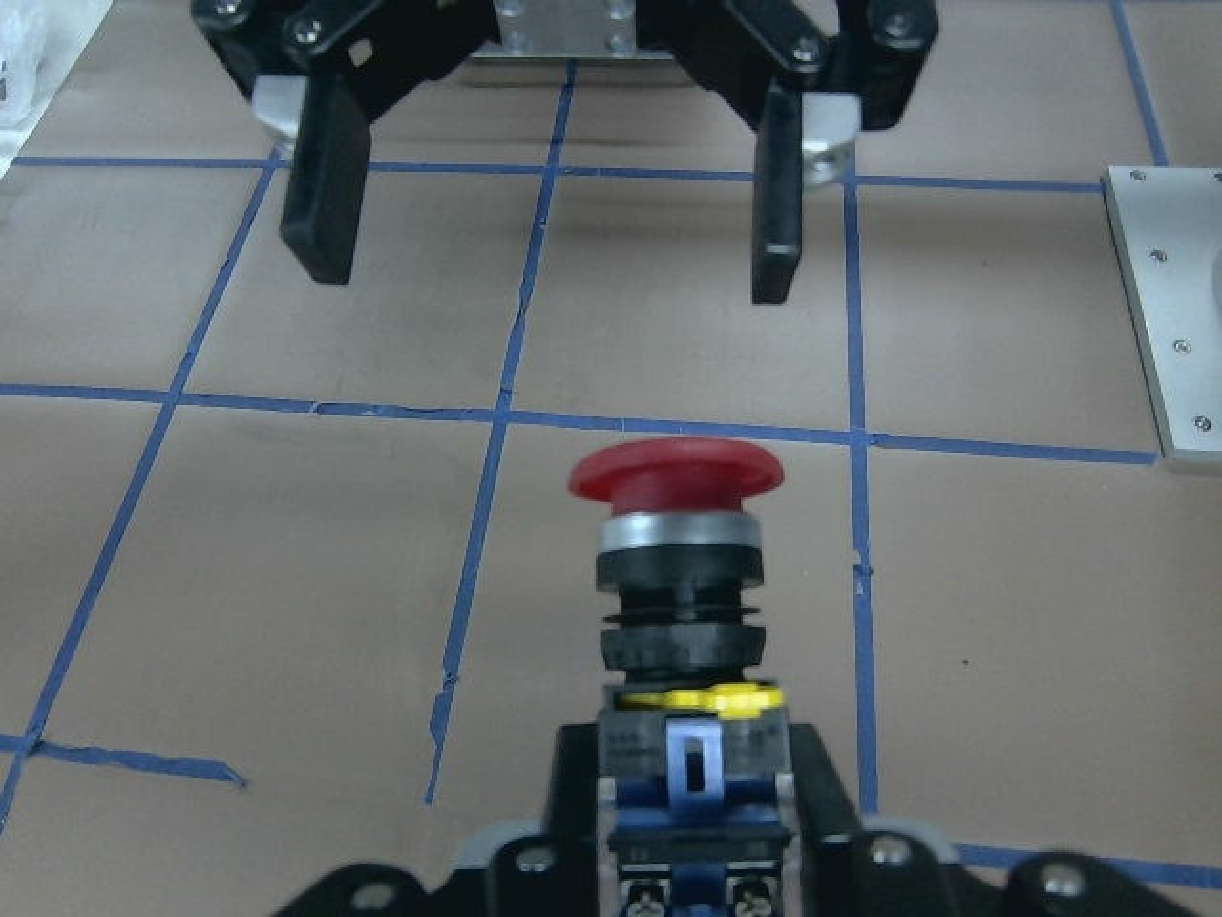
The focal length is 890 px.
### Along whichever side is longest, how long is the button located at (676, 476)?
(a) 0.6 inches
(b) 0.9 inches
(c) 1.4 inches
(c) 1.4 inches

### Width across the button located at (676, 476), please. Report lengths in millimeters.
12 millimeters

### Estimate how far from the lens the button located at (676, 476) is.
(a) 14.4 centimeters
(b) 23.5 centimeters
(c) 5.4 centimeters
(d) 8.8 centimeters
(a) 14.4 centimeters

